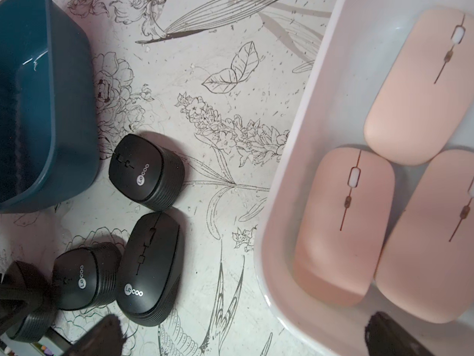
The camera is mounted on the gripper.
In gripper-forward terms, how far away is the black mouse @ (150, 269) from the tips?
approximately 11.0 centimetres

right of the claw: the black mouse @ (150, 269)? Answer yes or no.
no

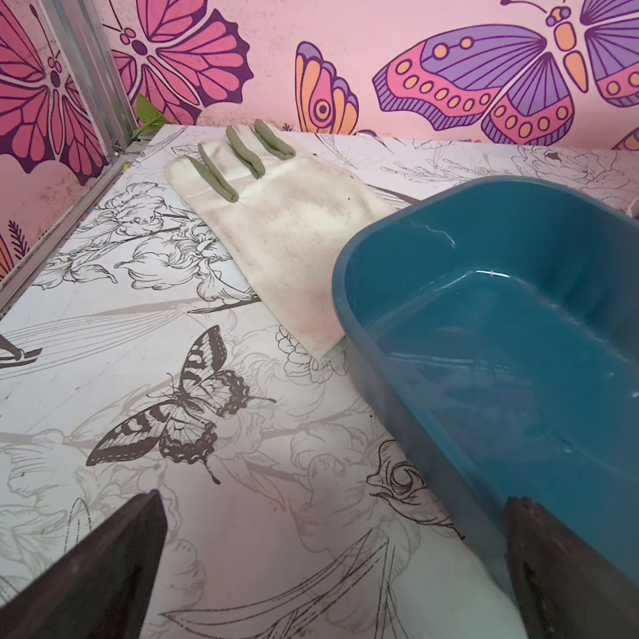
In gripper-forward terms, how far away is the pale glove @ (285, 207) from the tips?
approximately 23.0 centimetres

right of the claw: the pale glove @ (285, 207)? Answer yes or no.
no

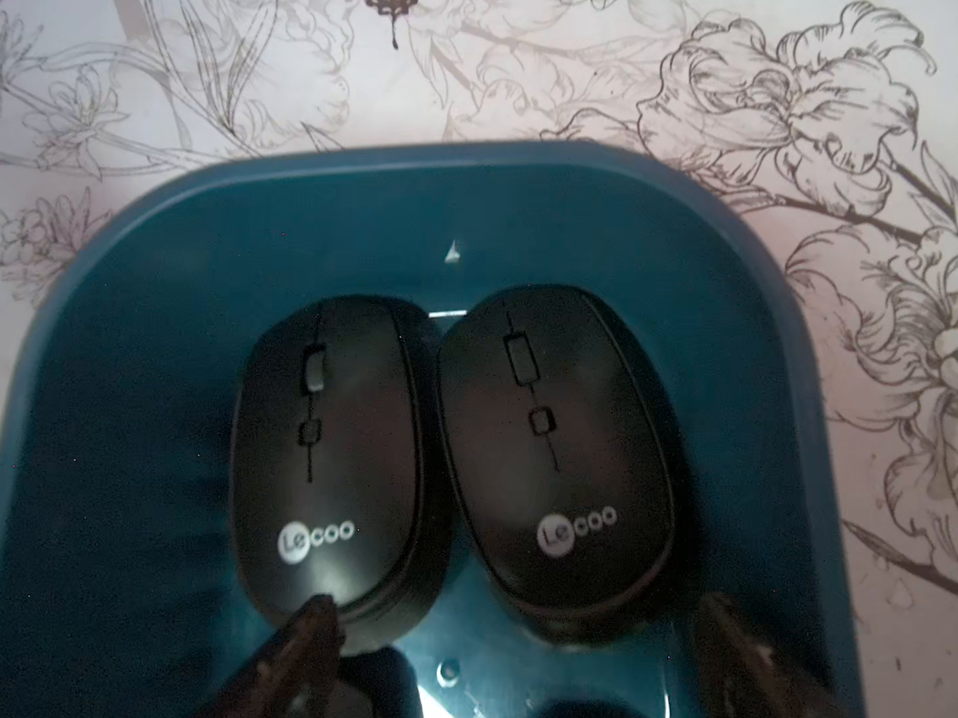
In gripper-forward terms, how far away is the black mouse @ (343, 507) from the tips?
approximately 2.9 centimetres

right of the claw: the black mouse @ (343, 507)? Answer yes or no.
no

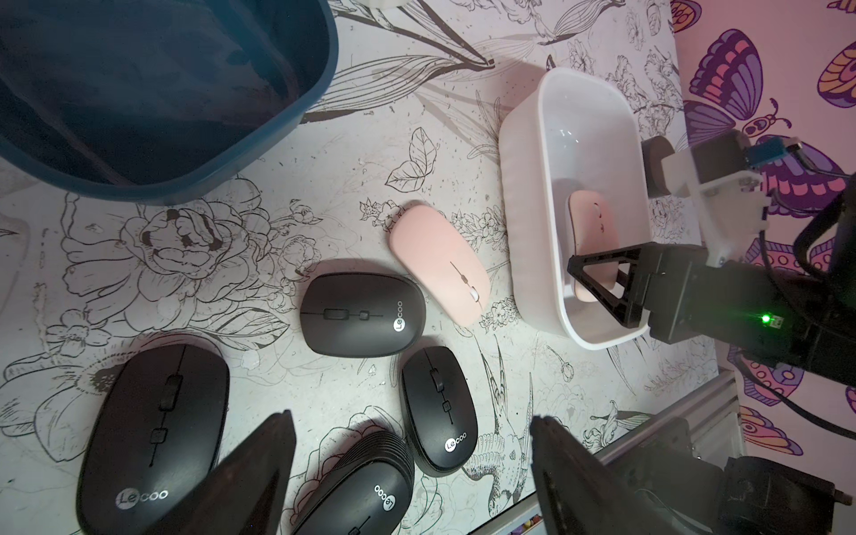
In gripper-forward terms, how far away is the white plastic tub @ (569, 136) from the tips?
approximately 32.3 centimetres

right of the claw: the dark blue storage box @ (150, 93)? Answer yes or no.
no

